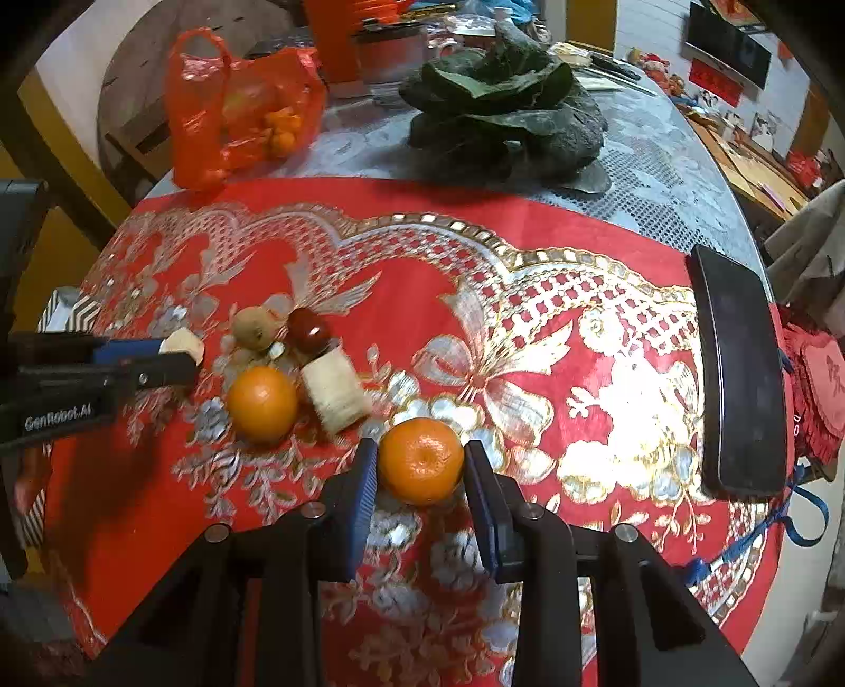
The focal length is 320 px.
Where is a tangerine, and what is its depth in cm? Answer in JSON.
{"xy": [419, 457], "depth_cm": 10.8}
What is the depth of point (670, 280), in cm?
15.2
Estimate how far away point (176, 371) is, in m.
0.144
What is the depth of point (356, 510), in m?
0.081
